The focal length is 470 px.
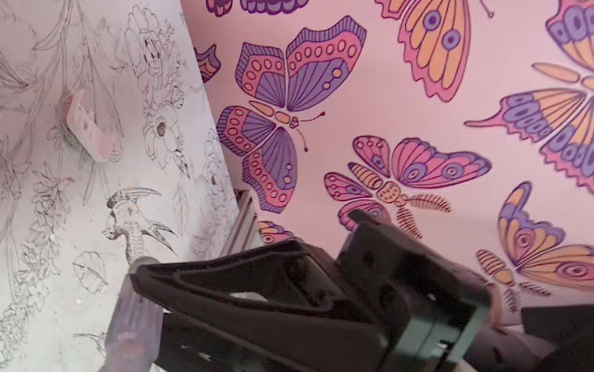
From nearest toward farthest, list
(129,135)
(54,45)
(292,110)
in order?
(54,45)
(129,135)
(292,110)

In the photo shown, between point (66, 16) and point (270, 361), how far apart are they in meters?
0.337

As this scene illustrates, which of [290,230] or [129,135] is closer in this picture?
[129,135]

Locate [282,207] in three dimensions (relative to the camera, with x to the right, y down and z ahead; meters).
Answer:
(-0.030, 0.033, 0.823)

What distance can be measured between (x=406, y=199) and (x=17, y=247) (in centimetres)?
60.7

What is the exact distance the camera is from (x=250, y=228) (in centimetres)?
79.3

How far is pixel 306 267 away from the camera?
20.3 centimetres

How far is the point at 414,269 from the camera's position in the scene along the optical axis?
0.600 ft

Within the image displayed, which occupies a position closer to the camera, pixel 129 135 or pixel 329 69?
pixel 129 135

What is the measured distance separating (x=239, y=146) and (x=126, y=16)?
334 mm

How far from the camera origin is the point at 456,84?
0.714 metres

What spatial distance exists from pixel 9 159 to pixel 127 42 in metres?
0.230

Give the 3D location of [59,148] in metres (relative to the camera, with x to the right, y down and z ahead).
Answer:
(-0.185, -0.029, 0.342)

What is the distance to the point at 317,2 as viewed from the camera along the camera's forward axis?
68.3cm

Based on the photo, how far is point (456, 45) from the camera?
69.4cm

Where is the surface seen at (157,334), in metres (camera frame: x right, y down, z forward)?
(-0.043, 0.044, 0.142)

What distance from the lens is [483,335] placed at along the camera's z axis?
21.6cm

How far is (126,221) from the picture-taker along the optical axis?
0.427m

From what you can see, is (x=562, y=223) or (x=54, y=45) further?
(x=562, y=223)

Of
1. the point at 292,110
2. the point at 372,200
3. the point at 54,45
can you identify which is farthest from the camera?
the point at 372,200

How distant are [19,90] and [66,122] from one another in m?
0.054

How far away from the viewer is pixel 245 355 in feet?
0.550

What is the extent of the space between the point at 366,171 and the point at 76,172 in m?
0.500
